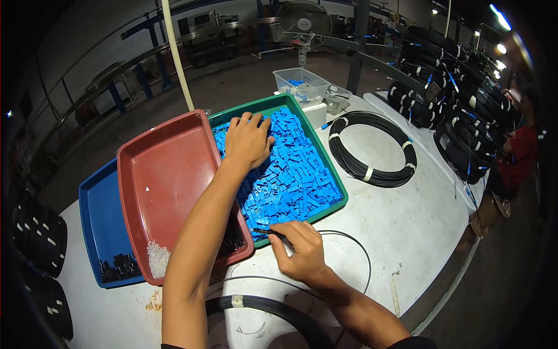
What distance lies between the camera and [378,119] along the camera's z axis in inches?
20.99

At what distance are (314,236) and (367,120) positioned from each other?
0.47 metres

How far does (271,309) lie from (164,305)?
7.11 inches

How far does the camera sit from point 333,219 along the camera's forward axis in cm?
38.1

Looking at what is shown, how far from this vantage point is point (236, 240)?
347 mm

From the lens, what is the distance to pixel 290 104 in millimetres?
447

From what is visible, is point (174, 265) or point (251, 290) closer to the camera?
point (174, 265)

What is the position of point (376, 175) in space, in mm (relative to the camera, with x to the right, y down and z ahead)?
(251, -3, 406)

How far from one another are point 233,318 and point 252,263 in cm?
12.7

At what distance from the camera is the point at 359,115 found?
544 mm

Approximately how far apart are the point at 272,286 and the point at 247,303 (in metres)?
0.06

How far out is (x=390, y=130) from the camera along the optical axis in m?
0.52

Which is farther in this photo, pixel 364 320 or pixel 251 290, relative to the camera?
pixel 251 290

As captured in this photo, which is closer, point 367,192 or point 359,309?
point 359,309

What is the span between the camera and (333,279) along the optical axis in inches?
10.15

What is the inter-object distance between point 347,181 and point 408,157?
0.797 feet

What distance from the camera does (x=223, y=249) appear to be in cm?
32.8

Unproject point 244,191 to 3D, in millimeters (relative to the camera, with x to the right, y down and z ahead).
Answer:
(-69, 32, 374)

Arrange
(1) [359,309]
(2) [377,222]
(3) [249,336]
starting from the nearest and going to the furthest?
(1) [359,309], (3) [249,336], (2) [377,222]

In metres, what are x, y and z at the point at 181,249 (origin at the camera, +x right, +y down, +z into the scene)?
(-0.126, 0.095, 0.196)

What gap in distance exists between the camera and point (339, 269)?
31.3 centimetres

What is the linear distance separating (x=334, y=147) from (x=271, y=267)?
34.5 cm

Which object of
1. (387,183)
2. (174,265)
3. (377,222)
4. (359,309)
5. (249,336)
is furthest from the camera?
(387,183)
